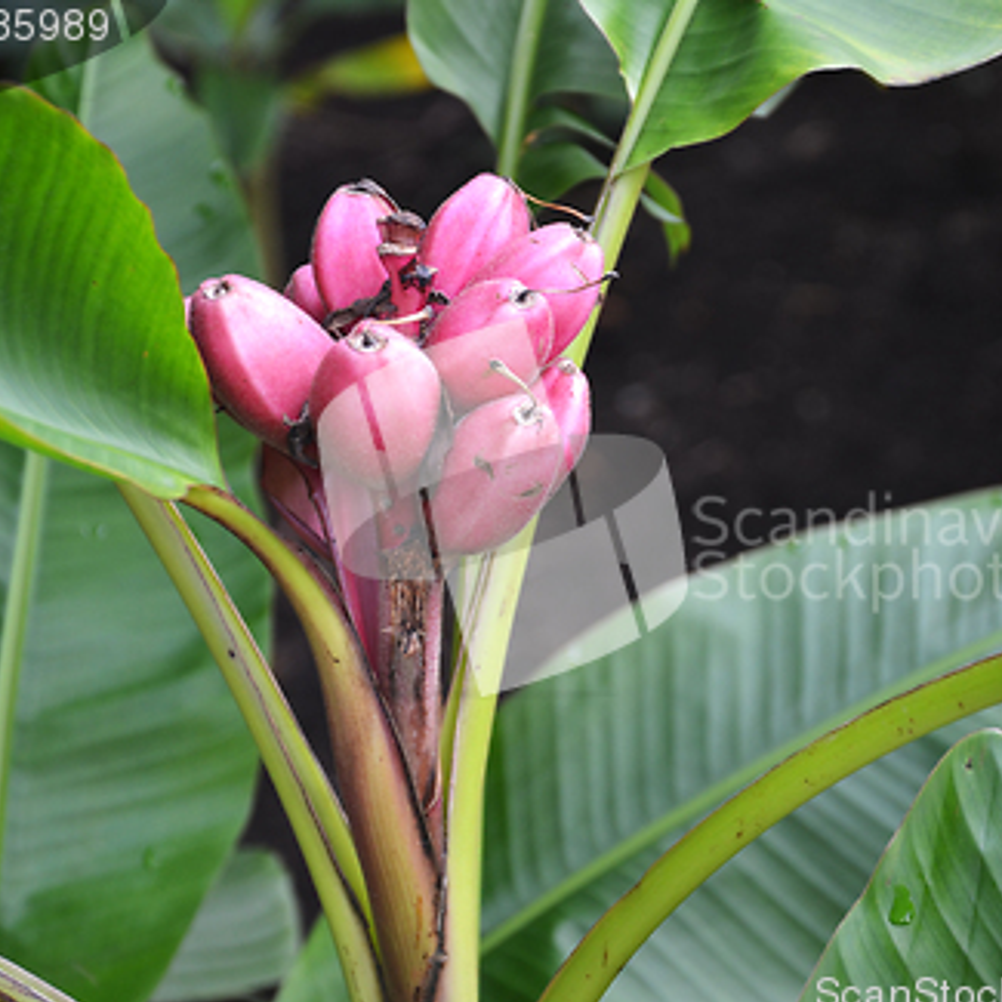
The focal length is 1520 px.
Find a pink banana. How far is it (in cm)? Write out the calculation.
Pixel: (257, 353)
Edge pixels: (223, 279), (291, 448)
Size in the image = √((291 - 223)² + (448 - 279)²) = 182 px
True size ≈ 5.8 cm
Distance = focal length × true size / size in the image = 1520 × 5.8 / 182 = 48.4 cm
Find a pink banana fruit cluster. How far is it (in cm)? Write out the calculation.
Pixel: (411, 368)
Edge pixels: (254, 433), (599, 291)
Size in the image = √((599 - 254)² + (433 - 291)²) = 373 px
True size ≈ 12.0 cm
Distance = focal length × true size / size in the image = 1520 × 12.0 / 373 = 48.9 cm
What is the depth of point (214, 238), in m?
0.76
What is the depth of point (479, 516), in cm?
49.2
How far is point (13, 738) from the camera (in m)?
0.70
